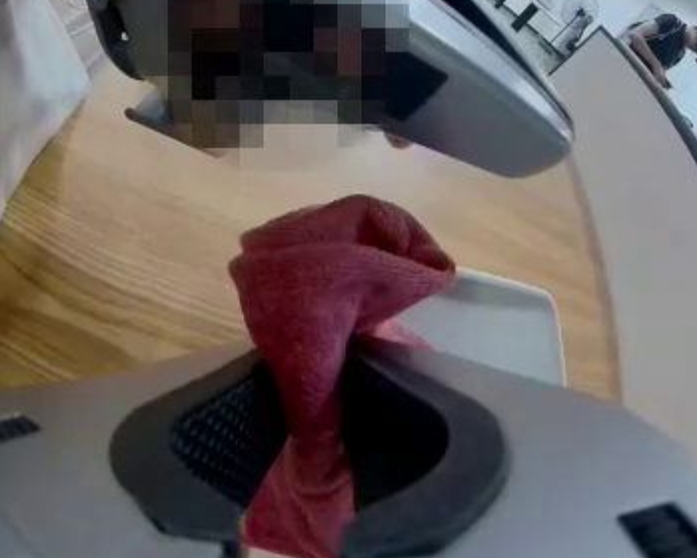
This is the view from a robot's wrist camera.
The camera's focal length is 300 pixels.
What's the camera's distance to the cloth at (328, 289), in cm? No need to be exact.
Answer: Close to 7 centimeters.
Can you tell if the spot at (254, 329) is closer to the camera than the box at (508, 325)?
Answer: Yes.
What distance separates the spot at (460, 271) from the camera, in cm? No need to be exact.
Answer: 19 centimeters or so.
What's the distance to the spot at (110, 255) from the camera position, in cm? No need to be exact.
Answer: It's roughly 17 centimeters from the lens.
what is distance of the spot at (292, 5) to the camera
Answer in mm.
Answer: Depth: 52 millimeters.
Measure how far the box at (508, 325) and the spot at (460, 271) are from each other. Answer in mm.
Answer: I'd say 63 millimeters.
